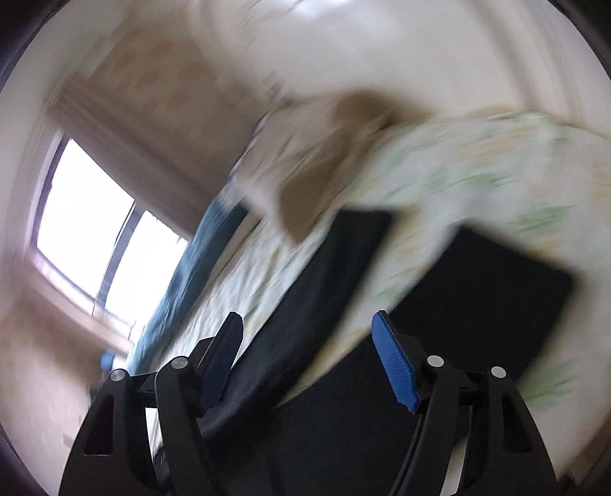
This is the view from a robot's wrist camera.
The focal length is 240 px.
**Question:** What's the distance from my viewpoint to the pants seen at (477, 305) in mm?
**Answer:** about 147 mm

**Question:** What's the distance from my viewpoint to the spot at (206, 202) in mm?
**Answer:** about 1492 mm

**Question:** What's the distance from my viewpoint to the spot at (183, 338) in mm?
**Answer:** about 720 mm

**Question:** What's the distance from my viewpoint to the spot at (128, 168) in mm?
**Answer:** about 1140 mm

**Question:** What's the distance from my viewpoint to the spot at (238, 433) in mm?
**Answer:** about 260 mm

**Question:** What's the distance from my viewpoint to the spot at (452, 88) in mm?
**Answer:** about 248 mm

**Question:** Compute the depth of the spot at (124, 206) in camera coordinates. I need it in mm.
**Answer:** about 1404 mm

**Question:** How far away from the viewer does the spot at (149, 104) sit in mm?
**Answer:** about 1087 mm

